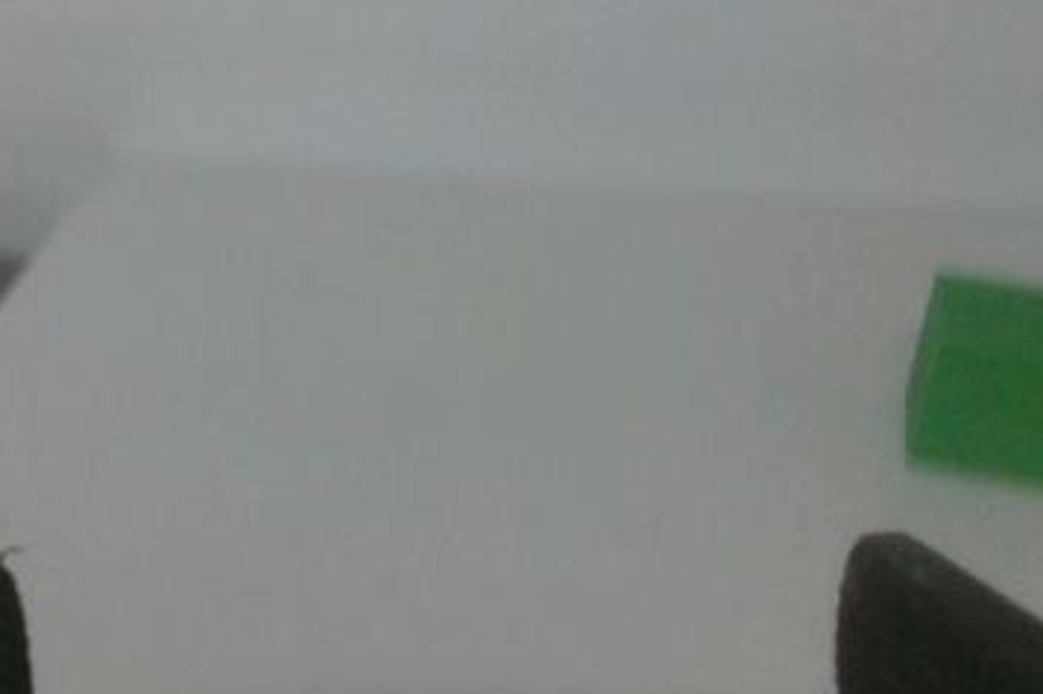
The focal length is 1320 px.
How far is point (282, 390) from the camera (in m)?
0.48
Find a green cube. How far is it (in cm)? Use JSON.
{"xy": [1003, 376], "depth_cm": 42.4}
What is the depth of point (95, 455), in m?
0.44
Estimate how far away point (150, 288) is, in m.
0.54
